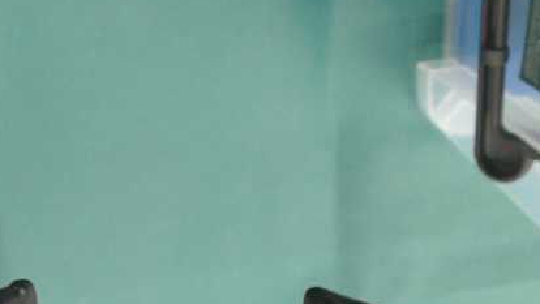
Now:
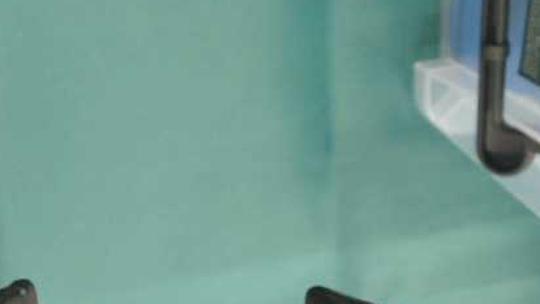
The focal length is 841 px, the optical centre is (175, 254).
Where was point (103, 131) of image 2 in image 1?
[102, 129]
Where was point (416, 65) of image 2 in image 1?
[419, 65]
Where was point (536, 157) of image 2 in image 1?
[535, 163]
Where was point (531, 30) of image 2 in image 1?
[532, 33]
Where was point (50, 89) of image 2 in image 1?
[48, 87]
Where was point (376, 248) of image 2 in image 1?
[377, 249]
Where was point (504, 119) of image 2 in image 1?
[503, 125]
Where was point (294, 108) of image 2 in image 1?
[294, 108]
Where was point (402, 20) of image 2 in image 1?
[405, 19]
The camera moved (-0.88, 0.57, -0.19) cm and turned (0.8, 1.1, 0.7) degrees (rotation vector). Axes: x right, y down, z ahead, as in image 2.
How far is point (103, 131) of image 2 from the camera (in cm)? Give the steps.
In image 1: (102, 129)
Lens distortion: small
Corrected for the turn = (102, 129) rotated by (-0.8, -1.1, -0.7) degrees = (84, 142)
Parallax in x = 84 − 103 = -19 px
Pixels from centre = 84 − 175 = -91 px
Depth = (focal length × move right − pixels from centre × move ahead) / parallax = (841 × (-0.88) − (-91) × (-0.19)) / (-19) = (-740.08 − 17.29) / (-19) = -757.37 / (-19) = 39.9 cm
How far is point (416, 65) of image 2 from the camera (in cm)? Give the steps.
In image 1: (419, 65)
Lens distortion: small
Corrected for the turn = (419, 65) rotated by (-0.8, -1.1, -0.7) degrees = (399, 75)
Parallax in x = 399 − 416 = -17 px
Pixels from centre = 399 − 175 = 224 px
Depth = (focal length × move right − pixels from centre × move ahead) / parallax = (841 × (-0.88) − 224 × (-0.19)) / (-17) = (-740.08 − (-42.56)) / (-17) = -697.52 / (-17) = 41.0 cm
